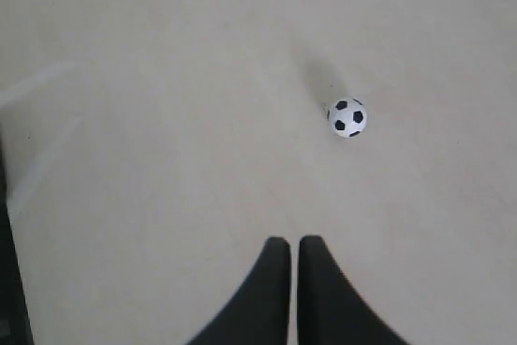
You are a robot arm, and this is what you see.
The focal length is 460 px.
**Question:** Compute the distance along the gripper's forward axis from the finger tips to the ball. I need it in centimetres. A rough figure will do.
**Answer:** 28

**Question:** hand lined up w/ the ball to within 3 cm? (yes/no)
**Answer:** No

